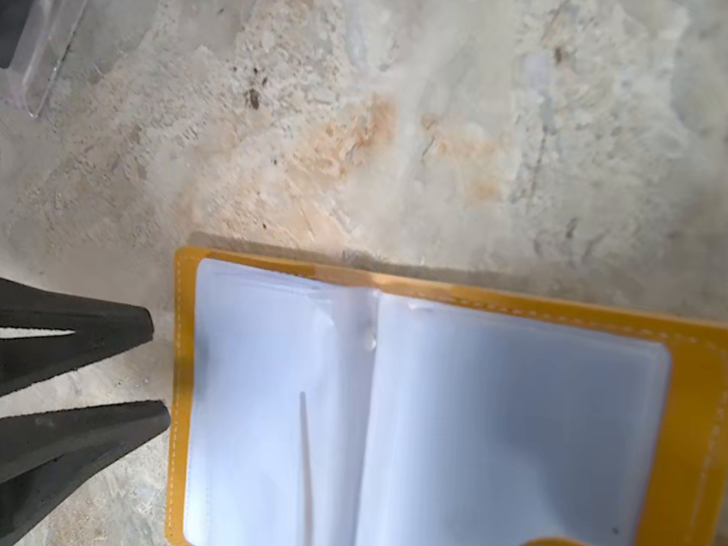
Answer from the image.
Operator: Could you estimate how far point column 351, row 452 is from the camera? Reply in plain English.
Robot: Point column 351, row 452 lies at roughly 15 centimeters from the camera.
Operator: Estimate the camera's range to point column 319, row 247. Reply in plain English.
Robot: From the viewpoint of this photo, point column 319, row 247 is 17 centimeters away.
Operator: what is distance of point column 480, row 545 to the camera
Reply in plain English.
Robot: From where the picture was taken, point column 480, row 545 is about 13 centimeters away.
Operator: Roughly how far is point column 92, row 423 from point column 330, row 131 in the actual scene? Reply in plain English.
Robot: Between point column 92, row 423 and point column 330, row 131, the distance is 10 centimeters.
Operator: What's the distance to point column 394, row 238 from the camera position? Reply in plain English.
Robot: The estimated depth of point column 394, row 238 from the camera is 16 centimeters.
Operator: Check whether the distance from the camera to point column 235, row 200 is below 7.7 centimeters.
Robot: no
